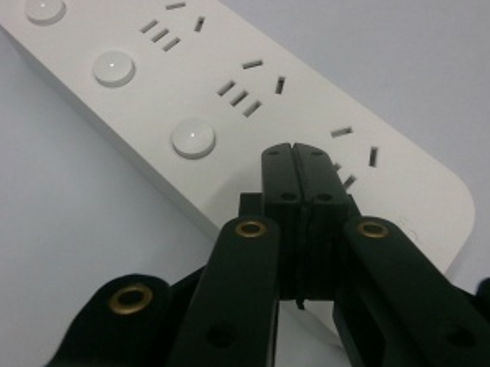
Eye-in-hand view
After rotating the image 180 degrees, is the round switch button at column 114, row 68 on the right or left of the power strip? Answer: right
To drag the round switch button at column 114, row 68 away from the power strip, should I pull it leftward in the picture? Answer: yes
